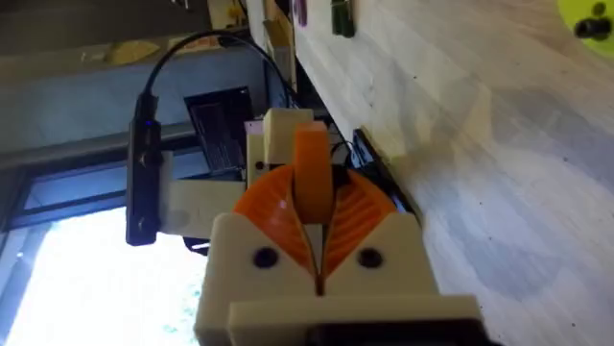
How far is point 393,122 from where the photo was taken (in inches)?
16.93

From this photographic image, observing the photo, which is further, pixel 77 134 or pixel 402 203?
pixel 77 134

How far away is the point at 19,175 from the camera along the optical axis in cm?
344.3

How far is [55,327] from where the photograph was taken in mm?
2835

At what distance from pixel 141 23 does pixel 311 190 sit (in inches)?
150.96

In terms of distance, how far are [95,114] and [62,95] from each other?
0.298m

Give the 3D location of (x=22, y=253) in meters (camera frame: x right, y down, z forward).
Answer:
(-2.520, 0.744, 3.059)

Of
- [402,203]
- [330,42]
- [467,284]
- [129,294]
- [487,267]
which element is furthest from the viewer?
[129,294]

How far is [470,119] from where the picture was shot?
11.31 inches

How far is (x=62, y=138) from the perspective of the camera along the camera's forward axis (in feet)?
11.221

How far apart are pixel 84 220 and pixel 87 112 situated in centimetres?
101.3

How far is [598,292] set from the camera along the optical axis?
0.205m

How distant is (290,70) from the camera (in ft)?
4.861

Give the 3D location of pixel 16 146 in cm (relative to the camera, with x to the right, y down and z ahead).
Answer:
(-282.7, -20.7, 336.4)

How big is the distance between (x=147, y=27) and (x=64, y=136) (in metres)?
1.333

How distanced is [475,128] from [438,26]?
3.78 inches

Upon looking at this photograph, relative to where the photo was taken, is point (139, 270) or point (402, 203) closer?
point (402, 203)

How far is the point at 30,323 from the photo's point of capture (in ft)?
9.304

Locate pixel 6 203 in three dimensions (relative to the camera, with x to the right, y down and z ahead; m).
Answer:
(-2.821, 0.326, 3.241)

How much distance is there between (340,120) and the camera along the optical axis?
650 mm

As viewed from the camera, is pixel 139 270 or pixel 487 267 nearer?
pixel 487 267

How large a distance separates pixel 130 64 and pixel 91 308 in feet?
6.901

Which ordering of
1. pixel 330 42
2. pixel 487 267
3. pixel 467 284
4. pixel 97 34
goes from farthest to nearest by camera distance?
pixel 97 34, pixel 330 42, pixel 467 284, pixel 487 267
